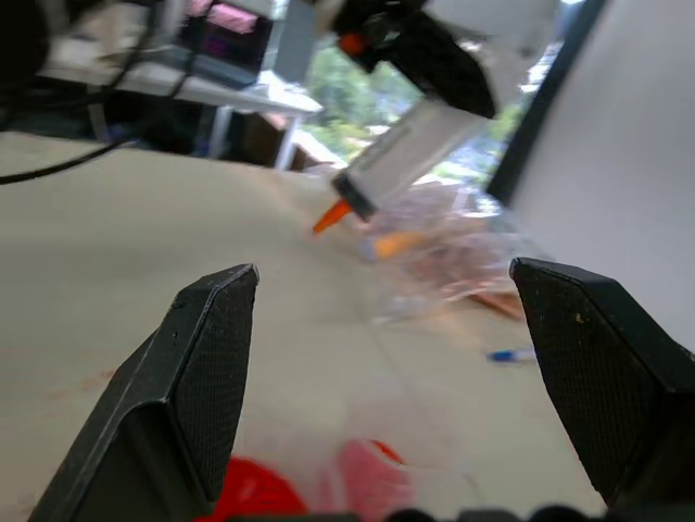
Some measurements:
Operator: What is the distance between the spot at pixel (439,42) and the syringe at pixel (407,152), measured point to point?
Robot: It comes to 6.7 cm.
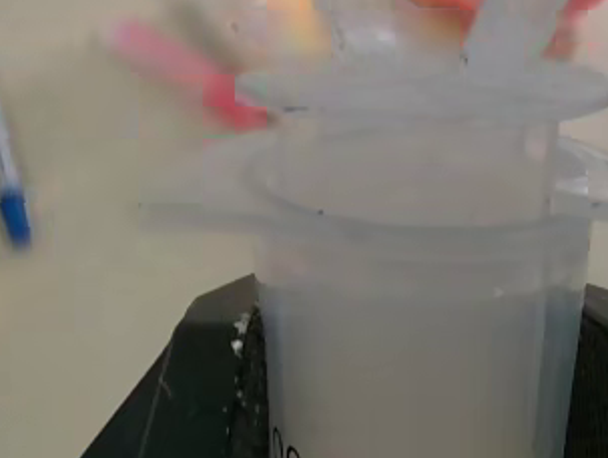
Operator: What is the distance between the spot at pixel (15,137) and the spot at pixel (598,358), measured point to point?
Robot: It comes to 40.7 cm.
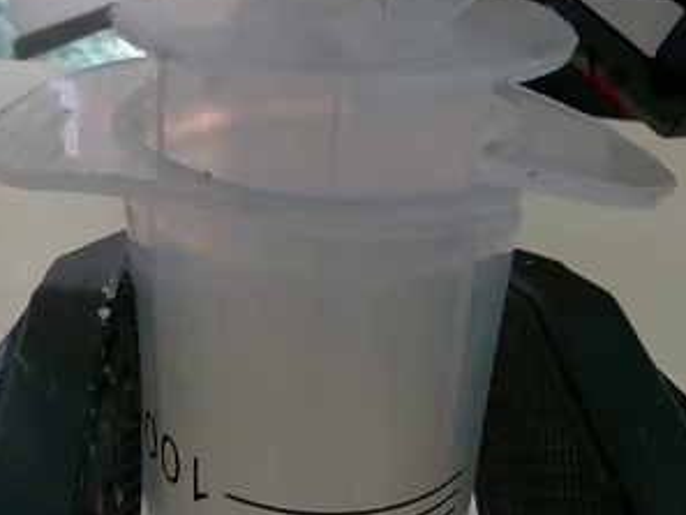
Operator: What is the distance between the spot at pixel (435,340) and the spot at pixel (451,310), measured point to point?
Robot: It comes to 0.3 cm.
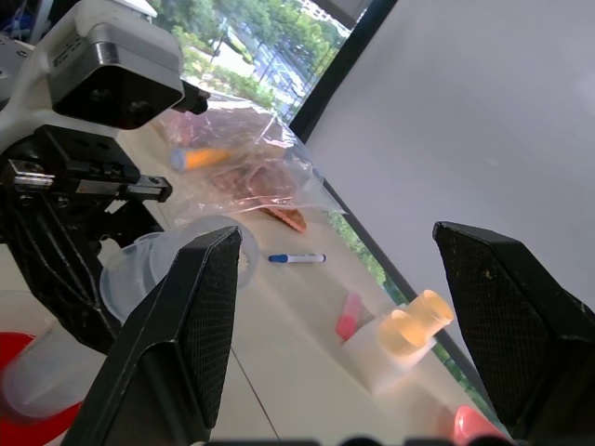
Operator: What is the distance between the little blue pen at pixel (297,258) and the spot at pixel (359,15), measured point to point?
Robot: It comes to 60.7 cm.
